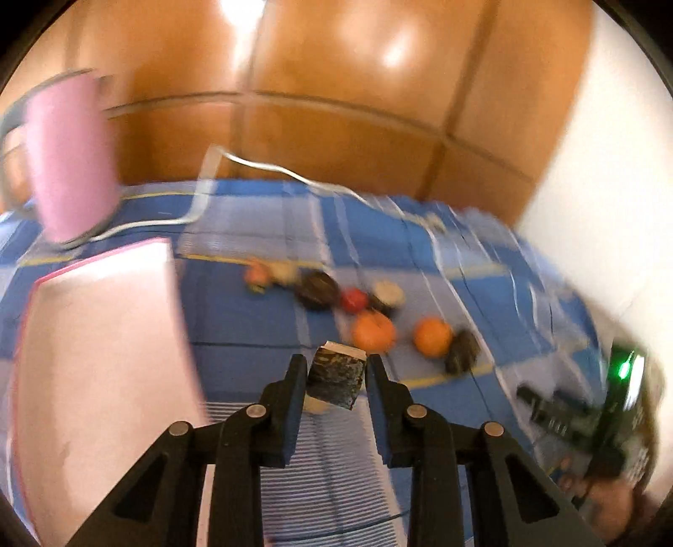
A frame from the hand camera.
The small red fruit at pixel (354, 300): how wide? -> Around 2.7 centimetres across.
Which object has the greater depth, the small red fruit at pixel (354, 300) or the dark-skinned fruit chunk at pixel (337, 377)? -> It would be the small red fruit.
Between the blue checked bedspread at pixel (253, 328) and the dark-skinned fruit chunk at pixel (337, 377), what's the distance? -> Around 12.1 centimetres, point to point.
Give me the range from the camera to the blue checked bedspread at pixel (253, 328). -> It's about 21.5 centimetres away.
